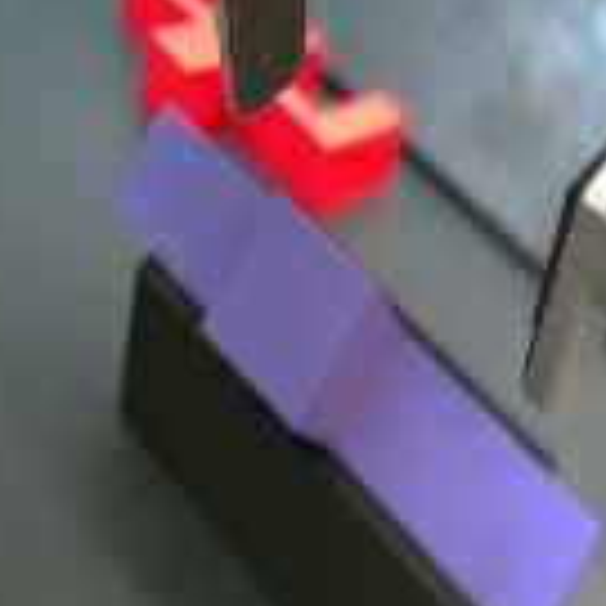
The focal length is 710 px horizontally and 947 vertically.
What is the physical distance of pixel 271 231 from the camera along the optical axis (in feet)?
0.541

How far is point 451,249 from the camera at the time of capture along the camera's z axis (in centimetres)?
37.2

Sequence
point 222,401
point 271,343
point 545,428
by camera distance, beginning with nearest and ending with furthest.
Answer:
1. point 271,343
2. point 222,401
3. point 545,428

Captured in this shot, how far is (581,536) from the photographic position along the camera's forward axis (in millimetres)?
163

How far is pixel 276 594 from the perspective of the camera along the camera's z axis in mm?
209

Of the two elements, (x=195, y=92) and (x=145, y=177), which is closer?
(x=145, y=177)

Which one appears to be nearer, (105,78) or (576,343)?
(576,343)

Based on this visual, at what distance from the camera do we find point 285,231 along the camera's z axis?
0.164 m

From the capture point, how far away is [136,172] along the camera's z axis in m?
0.220

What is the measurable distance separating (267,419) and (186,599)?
0.049 metres

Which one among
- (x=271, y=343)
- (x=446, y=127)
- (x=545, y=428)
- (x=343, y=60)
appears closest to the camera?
(x=271, y=343)

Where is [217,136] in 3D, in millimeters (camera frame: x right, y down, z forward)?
(-43, -64, 369)

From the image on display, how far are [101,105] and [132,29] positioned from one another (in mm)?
71

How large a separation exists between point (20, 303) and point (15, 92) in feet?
0.368

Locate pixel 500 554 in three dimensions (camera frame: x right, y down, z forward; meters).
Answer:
(0.049, 0.046, 0.168)

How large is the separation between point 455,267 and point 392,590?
20.6 centimetres

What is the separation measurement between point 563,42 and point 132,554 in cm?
32.5

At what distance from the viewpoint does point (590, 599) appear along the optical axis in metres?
0.249

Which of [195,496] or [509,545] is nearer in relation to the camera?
[509,545]

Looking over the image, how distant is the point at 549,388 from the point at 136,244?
0.206 m

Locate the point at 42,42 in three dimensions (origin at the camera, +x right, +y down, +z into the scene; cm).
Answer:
(-13.2, -9.9, 37.1)

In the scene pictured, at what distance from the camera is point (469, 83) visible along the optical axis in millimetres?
411

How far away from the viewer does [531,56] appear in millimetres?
404
